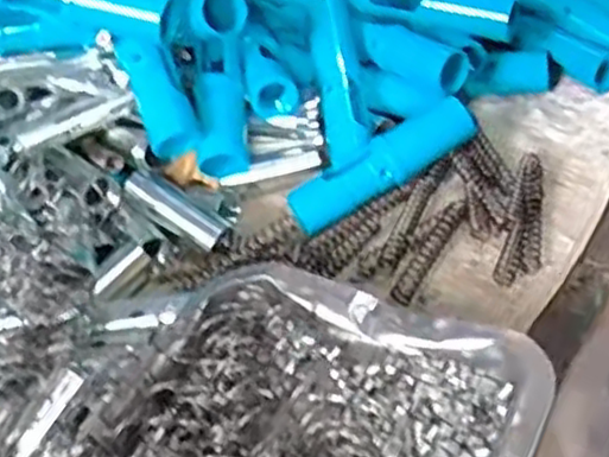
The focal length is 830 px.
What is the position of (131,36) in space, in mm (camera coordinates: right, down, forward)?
(-99, -111, 479)

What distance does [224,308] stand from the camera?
40.7 centimetres

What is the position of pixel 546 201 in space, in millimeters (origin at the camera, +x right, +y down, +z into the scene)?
(141, -16, 472)

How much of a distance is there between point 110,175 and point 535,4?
0.32m

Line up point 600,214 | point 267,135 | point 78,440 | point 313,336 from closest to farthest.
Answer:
1. point 78,440
2. point 313,336
3. point 600,214
4. point 267,135

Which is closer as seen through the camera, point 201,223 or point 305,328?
point 305,328

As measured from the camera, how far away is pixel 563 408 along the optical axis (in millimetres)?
233

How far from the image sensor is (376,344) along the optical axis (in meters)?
0.40

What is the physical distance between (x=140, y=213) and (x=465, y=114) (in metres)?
0.20

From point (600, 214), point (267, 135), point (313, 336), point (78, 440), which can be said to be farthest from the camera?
point (267, 135)

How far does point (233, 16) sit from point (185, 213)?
4.73 inches

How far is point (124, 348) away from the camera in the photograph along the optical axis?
42.1 centimetres

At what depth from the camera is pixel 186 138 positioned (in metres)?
0.48

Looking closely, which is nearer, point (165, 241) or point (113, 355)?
point (113, 355)

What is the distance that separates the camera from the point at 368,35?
550 mm

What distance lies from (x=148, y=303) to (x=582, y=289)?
228mm

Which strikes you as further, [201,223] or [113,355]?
[201,223]

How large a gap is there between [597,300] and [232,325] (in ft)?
0.61

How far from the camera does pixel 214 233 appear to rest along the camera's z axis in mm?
486

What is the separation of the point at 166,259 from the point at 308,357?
12.2cm

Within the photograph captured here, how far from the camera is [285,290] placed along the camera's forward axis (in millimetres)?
420

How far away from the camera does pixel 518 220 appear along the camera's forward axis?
45.9cm

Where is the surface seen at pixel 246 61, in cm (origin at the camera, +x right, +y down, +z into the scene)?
(-3.7, -10.8, 53.0)
